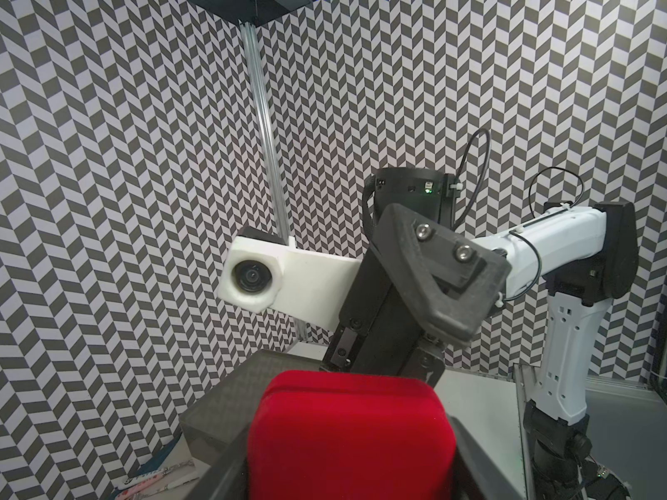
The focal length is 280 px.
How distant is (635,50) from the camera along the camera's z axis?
53.7 centimetres

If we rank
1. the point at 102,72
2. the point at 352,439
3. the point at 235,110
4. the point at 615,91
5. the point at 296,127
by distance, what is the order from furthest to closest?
the point at 296,127, the point at 235,110, the point at 615,91, the point at 102,72, the point at 352,439

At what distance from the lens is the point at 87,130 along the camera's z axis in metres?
0.497

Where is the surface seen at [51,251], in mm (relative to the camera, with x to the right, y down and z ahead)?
(-453, 4, 456)

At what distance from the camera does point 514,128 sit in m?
0.635

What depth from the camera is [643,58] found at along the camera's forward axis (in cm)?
53.5

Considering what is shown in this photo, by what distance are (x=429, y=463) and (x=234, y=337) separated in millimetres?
783

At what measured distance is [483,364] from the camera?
2.560ft

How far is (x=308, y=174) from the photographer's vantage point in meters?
0.864

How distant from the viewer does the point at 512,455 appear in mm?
518

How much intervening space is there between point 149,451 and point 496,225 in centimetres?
93.1

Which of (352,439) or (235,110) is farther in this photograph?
(235,110)

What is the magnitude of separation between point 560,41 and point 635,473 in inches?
30.34

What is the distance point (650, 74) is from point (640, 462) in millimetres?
674

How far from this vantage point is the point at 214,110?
0.716m

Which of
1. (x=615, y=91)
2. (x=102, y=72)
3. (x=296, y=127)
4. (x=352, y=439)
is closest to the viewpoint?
(x=352, y=439)

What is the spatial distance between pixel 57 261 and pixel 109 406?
0.881ft

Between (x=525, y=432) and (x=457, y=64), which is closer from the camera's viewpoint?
(x=525, y=432)

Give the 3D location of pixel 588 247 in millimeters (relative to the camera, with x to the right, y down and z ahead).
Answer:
(323, -3, 350)

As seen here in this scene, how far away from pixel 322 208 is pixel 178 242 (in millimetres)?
411

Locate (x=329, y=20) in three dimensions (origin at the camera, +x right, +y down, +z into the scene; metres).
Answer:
(-0.008, -0.533, 0.735)

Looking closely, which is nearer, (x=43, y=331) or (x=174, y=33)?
(x=43, y=331)

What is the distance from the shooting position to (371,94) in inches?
28.96
